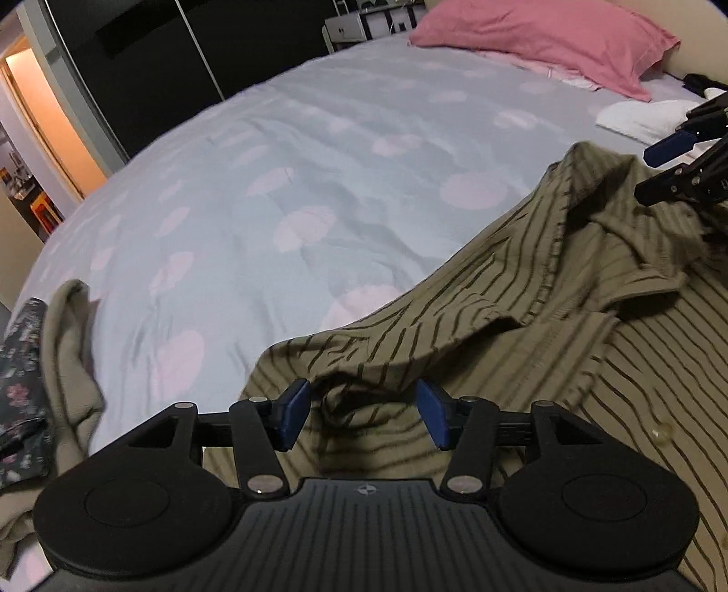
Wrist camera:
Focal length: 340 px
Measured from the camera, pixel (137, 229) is 51.7 cm away.
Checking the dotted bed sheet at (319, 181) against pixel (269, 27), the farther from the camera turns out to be pixel (269, 27).
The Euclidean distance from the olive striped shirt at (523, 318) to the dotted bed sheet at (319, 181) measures 32.1 cm.
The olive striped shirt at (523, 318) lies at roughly 18.6 cm from the camera.
